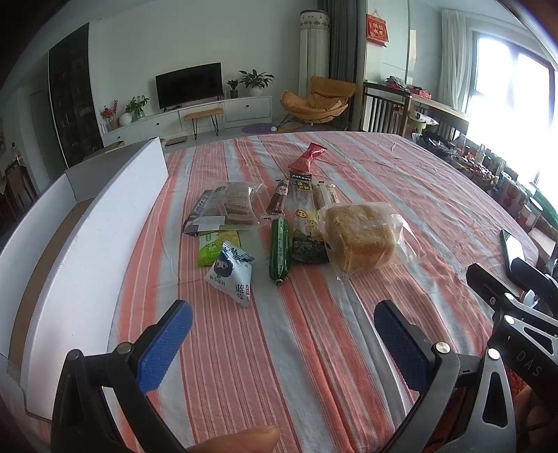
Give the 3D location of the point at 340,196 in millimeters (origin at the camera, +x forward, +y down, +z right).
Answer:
(352, -73, 99)

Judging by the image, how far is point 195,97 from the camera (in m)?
2.145

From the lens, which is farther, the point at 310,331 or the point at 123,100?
the point at 123,100

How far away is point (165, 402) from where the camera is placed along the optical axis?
0.126 m

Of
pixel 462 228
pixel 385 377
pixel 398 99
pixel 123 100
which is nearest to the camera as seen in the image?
pixel 385 377

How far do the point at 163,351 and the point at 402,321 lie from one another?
0.347 ft

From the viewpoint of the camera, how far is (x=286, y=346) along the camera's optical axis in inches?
6.92

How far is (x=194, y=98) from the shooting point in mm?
2150

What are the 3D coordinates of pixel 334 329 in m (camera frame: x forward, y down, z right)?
(0.187, 0.085, 0.050)

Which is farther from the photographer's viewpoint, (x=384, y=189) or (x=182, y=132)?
(x=182, y=132)

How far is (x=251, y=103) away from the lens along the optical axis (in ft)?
7.628

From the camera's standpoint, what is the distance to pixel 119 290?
0.207 m

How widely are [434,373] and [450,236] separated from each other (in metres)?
0.331

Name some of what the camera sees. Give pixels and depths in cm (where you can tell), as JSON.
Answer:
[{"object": "phone", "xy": [514, 249]}, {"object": "long clear pack", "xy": [307, 223]}, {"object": "slim dark bar", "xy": [279, 200], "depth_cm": 30.0}, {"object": "green sausage stick", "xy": [280, 253], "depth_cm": 22.8}, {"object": "white triangular packet", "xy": [232, 275], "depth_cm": 19.7}, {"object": "striped worktop", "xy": [436, 209], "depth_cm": 33.6}]

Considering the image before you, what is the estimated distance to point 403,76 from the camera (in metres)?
1.836

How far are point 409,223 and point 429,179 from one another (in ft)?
0.798

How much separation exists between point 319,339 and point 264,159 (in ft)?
1.319

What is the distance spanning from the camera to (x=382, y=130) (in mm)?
1917
